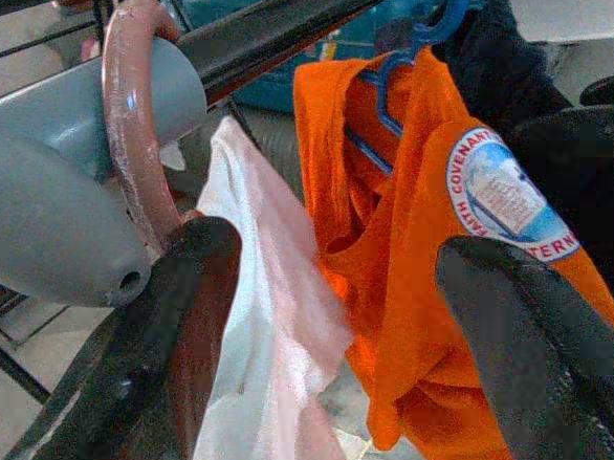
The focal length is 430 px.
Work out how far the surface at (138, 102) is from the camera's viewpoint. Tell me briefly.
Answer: About 0.073 metres.
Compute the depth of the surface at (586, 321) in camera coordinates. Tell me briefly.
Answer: Maybe 0.063 metres.
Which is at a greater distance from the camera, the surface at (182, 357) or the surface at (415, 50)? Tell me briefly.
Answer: The surface at (415, 50) is farther.
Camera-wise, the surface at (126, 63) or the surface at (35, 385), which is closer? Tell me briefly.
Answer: It's the surface at (126, 63).
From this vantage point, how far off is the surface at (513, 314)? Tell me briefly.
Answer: About 0.071 metres from the camera.
